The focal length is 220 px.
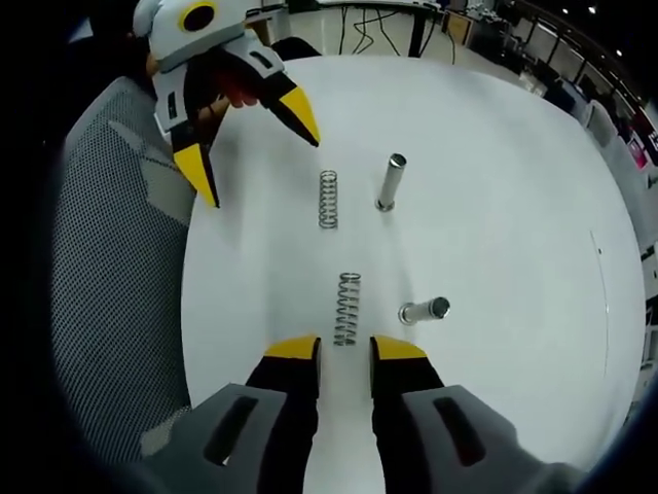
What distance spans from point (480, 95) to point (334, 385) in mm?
506

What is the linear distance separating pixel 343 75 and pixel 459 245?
32.3 cm

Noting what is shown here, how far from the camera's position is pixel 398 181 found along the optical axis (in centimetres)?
14.9

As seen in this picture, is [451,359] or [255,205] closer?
[451,359]

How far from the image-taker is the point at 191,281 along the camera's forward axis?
0.548 feet

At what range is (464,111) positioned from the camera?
250mm

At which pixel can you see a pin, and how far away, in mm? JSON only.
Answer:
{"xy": [424, 310], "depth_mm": 107}

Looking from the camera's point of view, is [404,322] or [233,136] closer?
[404,322]

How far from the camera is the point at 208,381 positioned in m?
0.132

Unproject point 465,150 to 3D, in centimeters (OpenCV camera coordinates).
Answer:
(15.7, -11.4, 21.5)

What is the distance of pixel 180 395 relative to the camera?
5.17 inches

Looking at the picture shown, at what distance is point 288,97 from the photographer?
133 millimetres

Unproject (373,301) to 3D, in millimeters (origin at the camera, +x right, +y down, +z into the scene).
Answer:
(27, 42, 156)

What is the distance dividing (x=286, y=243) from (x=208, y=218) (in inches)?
3.63

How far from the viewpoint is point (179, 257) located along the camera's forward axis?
0.645 ft

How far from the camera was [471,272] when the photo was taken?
6.32 inches

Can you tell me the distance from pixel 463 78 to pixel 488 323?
473 mm

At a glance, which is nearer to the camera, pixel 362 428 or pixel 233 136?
pixel 362 428
